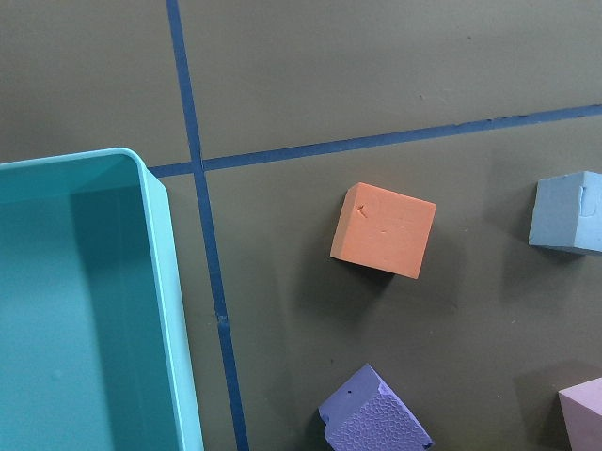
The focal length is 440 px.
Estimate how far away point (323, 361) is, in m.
0.39
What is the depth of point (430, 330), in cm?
39.4
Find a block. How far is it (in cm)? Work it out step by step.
Position in the image: (383, 227)
Endpoints: (373, 267), (393, 191)
Span in the image = √((393 - 373)² + (267 - 191)²) = 79 px
Physical span ≈ 6.0 cm
Depth = focal length · physical span / span in the image = 440 · 6.0 / 79 = 33.4 cm
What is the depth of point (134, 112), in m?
0.38
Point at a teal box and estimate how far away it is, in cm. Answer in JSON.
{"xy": [97, 371], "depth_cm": 36.8}
